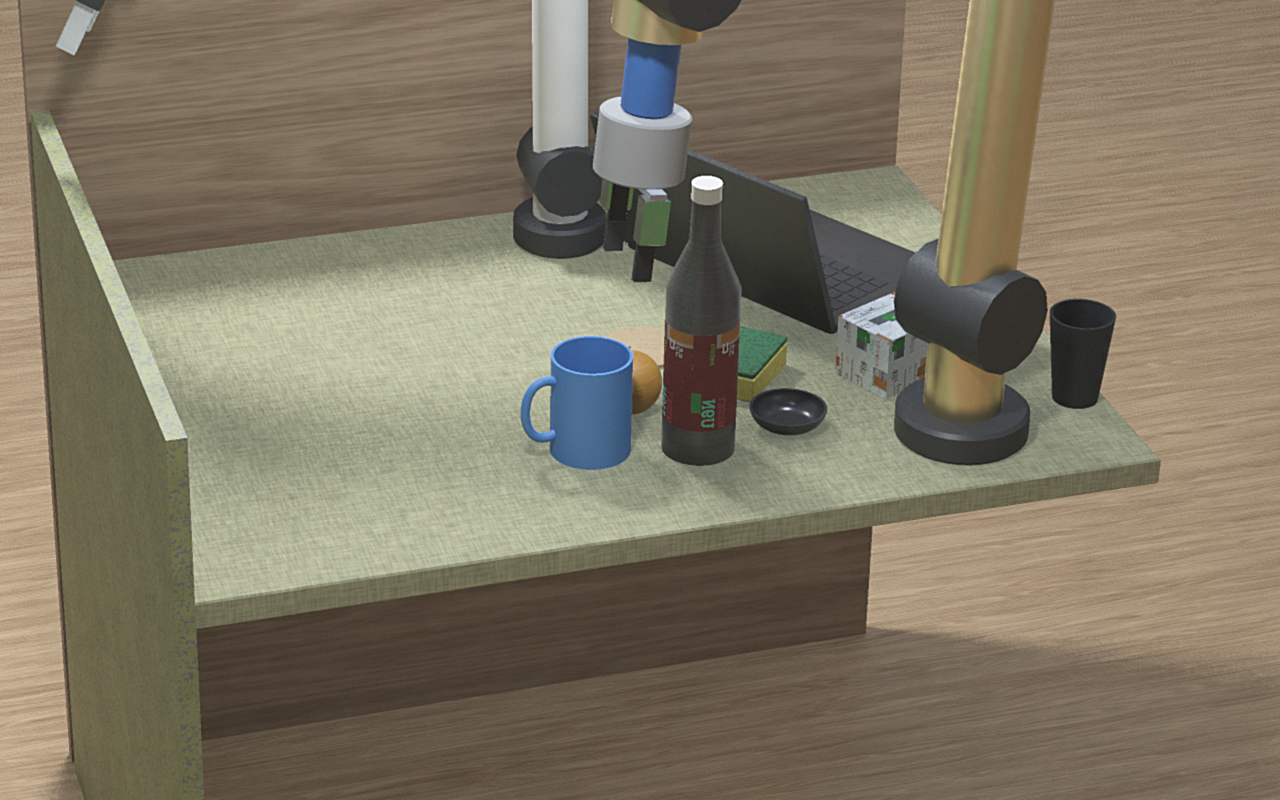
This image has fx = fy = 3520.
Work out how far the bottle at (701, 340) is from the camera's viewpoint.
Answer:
3.52m
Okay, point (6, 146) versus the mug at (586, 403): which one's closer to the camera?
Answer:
the mug at (586, 403)
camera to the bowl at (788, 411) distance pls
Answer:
3.68m
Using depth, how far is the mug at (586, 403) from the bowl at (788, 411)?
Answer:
0.25m
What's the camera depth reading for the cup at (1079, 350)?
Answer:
3.67m
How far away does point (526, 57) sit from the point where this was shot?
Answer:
4.04m
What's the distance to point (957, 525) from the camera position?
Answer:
4.84m
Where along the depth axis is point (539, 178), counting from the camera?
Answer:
3.94m
